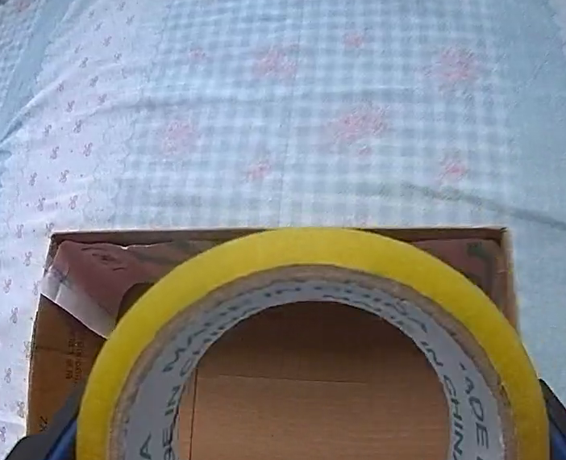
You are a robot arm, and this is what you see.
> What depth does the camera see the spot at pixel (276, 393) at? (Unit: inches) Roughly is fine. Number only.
14
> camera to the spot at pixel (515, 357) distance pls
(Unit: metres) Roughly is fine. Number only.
0.09
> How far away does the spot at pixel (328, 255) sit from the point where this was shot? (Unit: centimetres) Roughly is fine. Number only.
9
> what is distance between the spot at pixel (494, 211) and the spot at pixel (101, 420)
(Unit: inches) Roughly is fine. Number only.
14
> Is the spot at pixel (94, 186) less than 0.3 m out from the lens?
No
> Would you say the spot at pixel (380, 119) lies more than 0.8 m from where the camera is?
No
